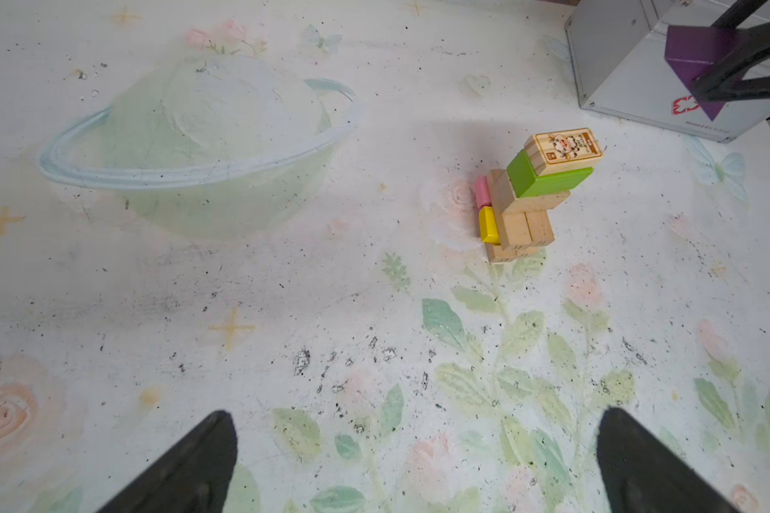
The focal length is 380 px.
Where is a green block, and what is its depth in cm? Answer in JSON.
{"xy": [530, 185], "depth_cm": 30.6}
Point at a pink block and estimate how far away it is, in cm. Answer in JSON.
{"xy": [482, 192], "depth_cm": 37.3}
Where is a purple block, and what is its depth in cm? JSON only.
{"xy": [697, 46], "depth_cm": 21.4}
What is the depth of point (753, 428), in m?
0.377
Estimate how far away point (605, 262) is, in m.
0.412
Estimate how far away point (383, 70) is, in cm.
44.1
